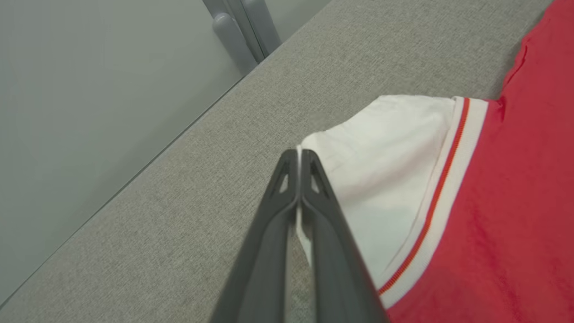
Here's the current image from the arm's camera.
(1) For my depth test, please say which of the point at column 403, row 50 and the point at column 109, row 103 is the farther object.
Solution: It's the point at column 109, row 103.
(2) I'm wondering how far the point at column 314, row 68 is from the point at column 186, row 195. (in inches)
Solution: Approximately 6 inches.
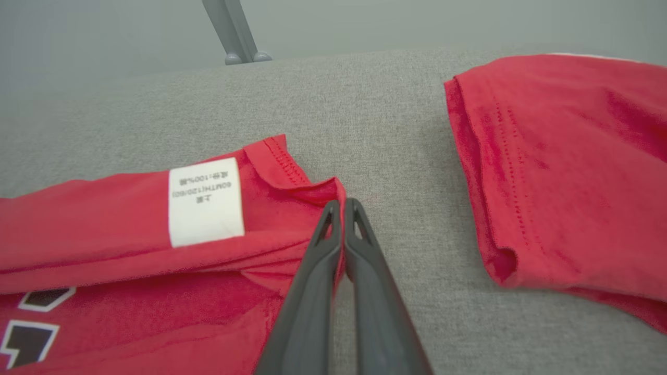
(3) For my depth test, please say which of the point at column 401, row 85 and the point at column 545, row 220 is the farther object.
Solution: It's the point at column 401, row 85.
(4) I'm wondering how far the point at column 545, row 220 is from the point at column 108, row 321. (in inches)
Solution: Approximately 8 inches.
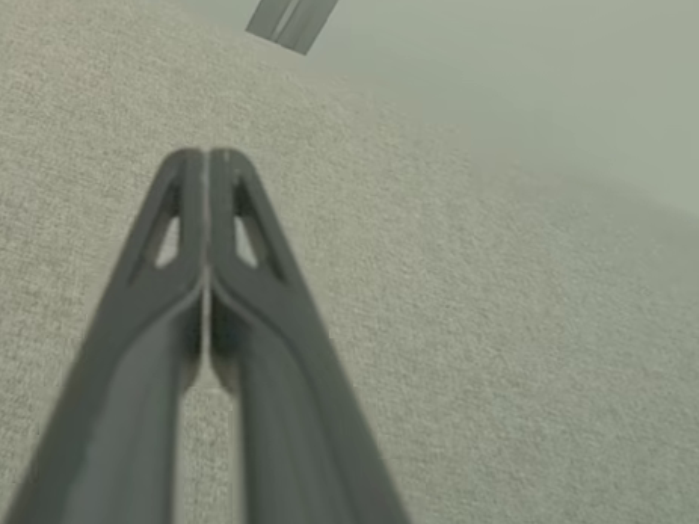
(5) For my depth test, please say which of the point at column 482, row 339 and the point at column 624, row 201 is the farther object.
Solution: It's the point at column 624, row 201.
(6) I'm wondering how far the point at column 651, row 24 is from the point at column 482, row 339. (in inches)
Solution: Approximately 26 inches.
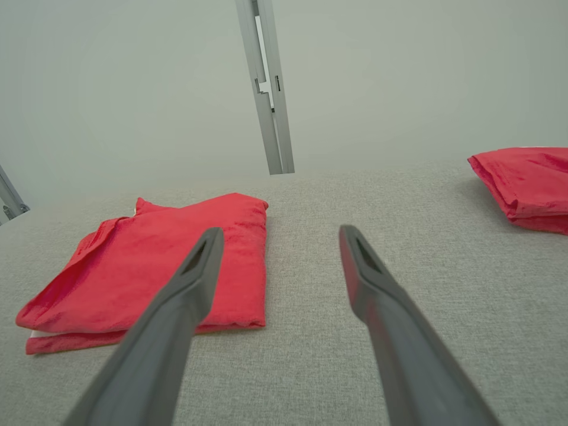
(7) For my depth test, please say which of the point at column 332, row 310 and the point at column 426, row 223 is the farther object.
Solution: It's the point at column 426, row 223.
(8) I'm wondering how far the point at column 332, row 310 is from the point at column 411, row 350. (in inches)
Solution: Approximately 7 inches.
